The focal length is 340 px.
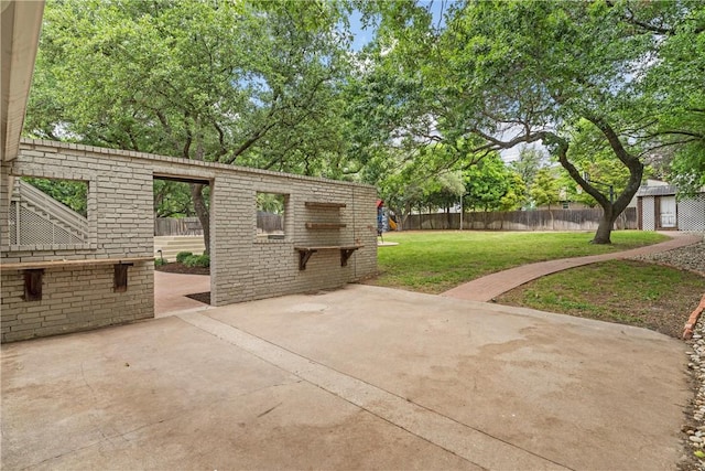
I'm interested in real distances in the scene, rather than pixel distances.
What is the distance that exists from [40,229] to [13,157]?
72.4 inches

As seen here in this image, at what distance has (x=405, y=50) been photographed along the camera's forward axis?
6441 mm

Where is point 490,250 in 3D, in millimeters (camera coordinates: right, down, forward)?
(5009, 559, 12203)

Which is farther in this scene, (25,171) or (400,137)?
(400,137)

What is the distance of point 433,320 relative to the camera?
492 centimetres

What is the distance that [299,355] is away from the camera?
11.6ft

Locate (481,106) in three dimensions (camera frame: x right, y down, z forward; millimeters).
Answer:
(2920, -2907, 7598)

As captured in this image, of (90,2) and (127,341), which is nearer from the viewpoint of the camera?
(127,341)

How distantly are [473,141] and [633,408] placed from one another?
8395mm

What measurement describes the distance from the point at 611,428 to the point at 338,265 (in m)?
6.08

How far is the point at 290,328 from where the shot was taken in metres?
4.55

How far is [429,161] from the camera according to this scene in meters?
10.7

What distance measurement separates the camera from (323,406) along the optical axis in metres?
2.50

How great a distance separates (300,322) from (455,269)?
17.7ft

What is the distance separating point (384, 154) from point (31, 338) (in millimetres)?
8075

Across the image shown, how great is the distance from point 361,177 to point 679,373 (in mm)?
8188

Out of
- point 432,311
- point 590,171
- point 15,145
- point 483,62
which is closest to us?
point 15,145

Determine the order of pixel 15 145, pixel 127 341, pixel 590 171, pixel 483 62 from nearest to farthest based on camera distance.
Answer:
pixel 15 145
pixel 127 341
pixel 483 62
pixel 590 171

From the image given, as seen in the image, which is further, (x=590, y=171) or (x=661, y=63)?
(x=590, y=171)

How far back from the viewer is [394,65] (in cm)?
781

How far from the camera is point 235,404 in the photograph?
8.23 ft

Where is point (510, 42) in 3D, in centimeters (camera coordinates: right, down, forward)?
(302, -368, 644)

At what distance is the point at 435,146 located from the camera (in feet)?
33.1
